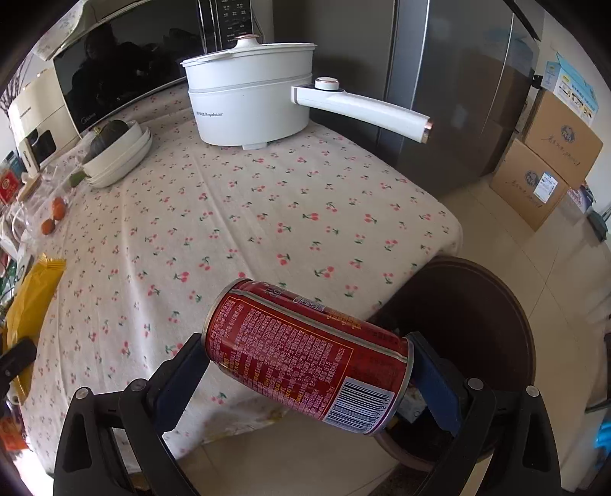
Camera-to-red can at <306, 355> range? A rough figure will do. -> Approx. 3 in.
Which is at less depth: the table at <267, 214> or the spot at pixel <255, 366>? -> The spot at pixel <255, 366>.
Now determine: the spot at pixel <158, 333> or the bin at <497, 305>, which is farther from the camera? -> The bin at <497, 305>.
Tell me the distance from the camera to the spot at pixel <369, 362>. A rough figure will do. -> Approx. 3 in.
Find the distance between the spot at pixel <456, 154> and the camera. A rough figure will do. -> Approx. 20 in.
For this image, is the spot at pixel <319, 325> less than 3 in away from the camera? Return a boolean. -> False
